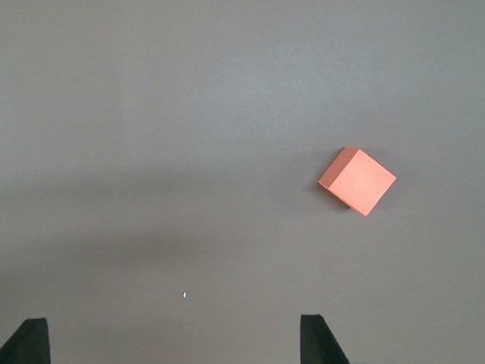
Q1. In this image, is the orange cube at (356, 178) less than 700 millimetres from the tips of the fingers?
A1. Yes.

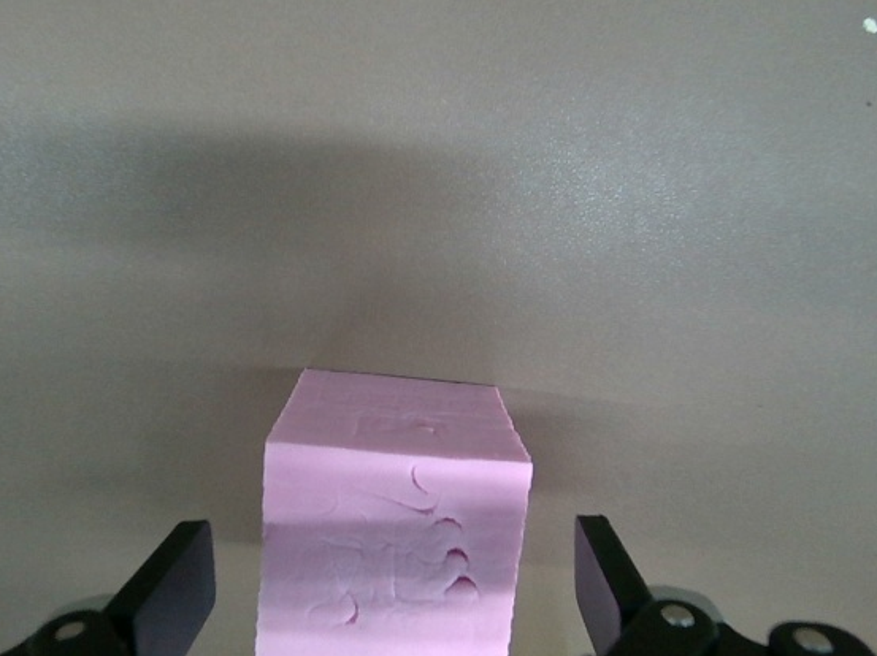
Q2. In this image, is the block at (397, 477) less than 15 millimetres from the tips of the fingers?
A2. No.

